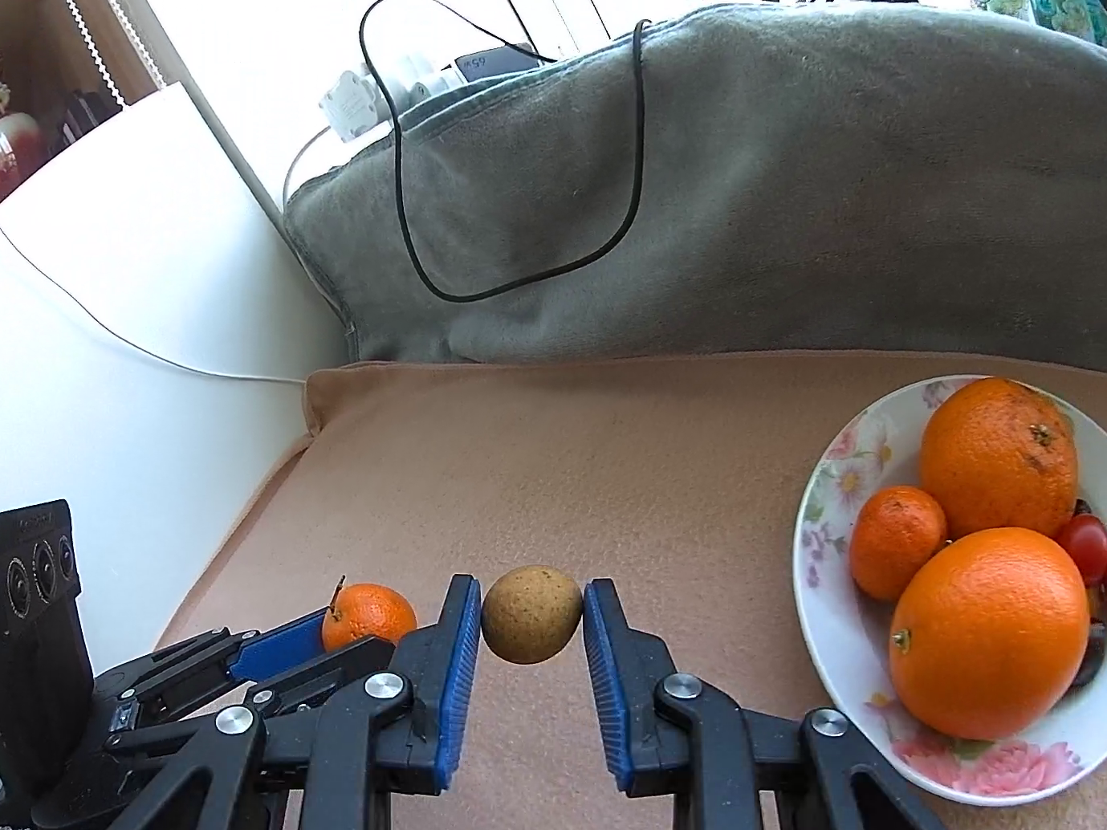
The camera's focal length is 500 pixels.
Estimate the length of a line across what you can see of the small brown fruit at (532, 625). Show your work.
True size ≈ 2.5 cm
Endpoints: (532, 565), (532, 664)
Size in the image = 664 - 565 = 99 px
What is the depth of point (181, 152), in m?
0.292
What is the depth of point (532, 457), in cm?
29.5
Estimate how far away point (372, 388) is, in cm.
42.6
